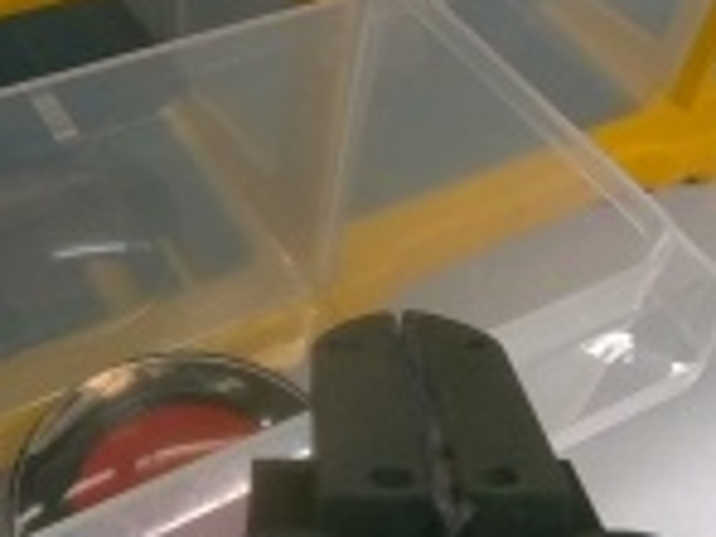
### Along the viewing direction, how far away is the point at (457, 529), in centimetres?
8

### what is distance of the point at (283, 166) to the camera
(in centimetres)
21

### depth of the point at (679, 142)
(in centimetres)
28

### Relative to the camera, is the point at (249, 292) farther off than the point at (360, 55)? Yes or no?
yes

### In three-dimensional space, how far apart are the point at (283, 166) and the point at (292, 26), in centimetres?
3

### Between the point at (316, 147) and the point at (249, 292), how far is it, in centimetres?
4

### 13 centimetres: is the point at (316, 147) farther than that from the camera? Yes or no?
yes

